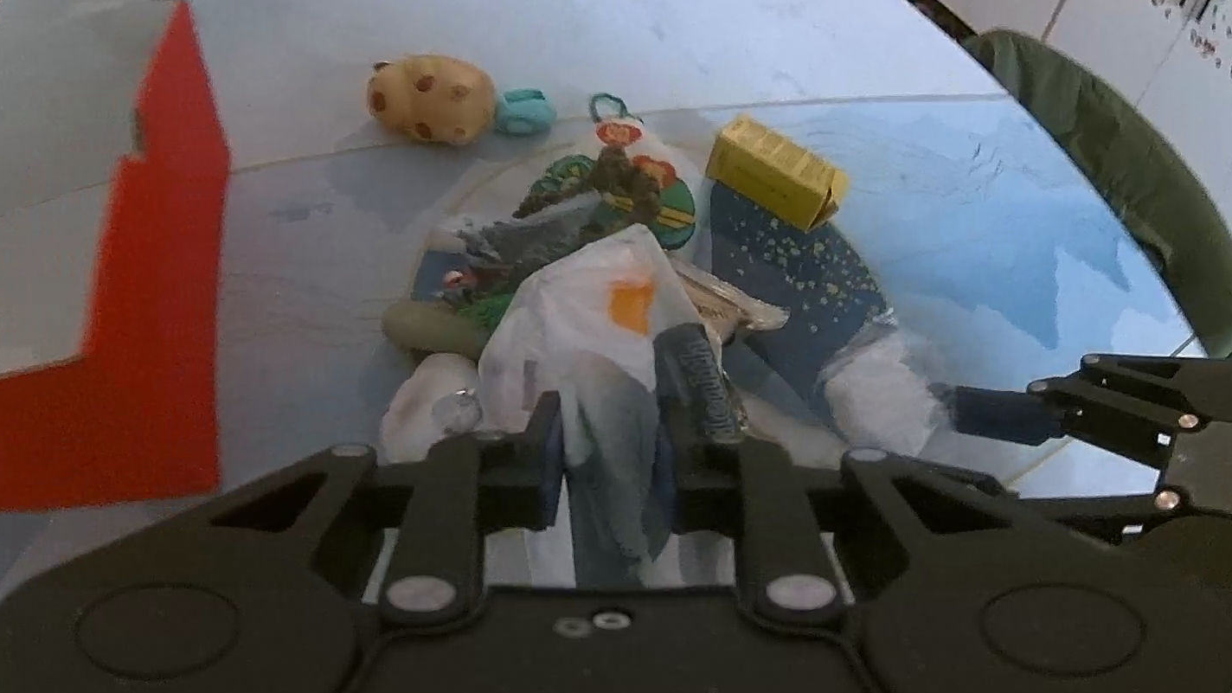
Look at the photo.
At its longest, the yellow block located at (x=764, y=165) measures roughly 8 centimeters.
The yellow block located at (x=764, y=165) measures 4 centimeters across.
By my estimate, the yellow block located at (x=764, y=165) is 35 centimeters from the camera.
The estimated depth of the red box from the camera is 20 centimeters.
The distance separating the yellow block located at (x=764, y=165) and the red box located at (x=158, y=271) is roughly 30 centimeters.
